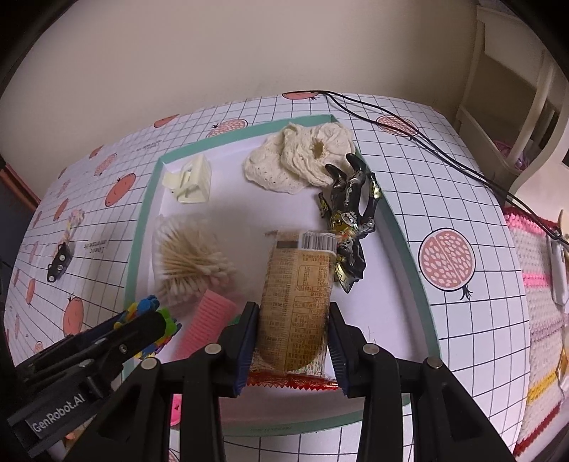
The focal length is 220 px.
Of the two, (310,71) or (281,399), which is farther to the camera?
(310,71)

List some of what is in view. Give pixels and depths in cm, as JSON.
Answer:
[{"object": "snack packet", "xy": [298, 302], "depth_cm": 10.7}]

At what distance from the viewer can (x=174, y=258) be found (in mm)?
158

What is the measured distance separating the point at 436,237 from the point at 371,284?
0.086 m

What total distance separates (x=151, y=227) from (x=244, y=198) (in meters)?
0.109

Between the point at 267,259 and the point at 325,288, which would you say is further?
the point at 267,259

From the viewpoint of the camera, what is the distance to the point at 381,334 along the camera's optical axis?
0.468ft

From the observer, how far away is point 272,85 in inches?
13.28

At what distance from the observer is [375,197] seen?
149 mm

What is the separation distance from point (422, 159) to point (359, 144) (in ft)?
0.278

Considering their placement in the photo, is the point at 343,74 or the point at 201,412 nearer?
the point at 201,412

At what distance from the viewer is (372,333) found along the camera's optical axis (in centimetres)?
14.4

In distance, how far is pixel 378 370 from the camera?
0.065m

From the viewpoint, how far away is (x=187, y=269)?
0.155 meters

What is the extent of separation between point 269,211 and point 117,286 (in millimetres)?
192

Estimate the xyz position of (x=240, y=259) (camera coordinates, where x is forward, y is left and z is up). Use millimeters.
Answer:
(183, 41, -7)

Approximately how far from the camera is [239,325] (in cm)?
9.6

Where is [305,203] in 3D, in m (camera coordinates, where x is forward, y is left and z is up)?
(0.202, -0.016, 0.045)
